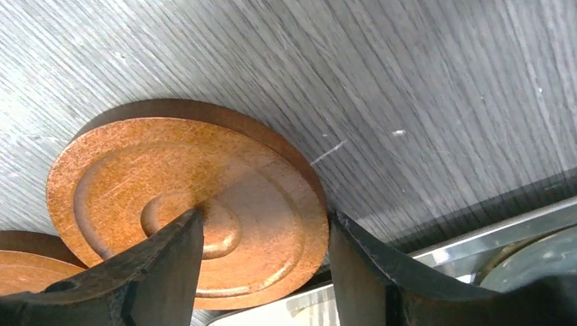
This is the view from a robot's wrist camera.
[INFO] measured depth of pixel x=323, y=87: 0.115 meters
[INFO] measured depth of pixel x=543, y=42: 0.105 meters
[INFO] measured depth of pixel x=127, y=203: 0.137 meters
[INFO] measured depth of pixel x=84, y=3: 0.100 meters
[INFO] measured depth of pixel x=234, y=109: 0.120 meters
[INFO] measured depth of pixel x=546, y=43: 0.105 meters
